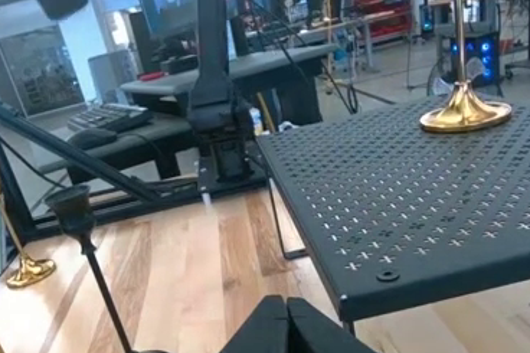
Prompt: The gold cup at <468, 113> is the target. How far do I shift sideways and vertically to align? Report lengths in mm.
Response: 165 to the right and 19 up

Prompt: How far ahead of the fingertips is the gold cup at <468, 113>, measured along the gripper's pointing direction? Report lengths in mm. Digits only.
Response: 277

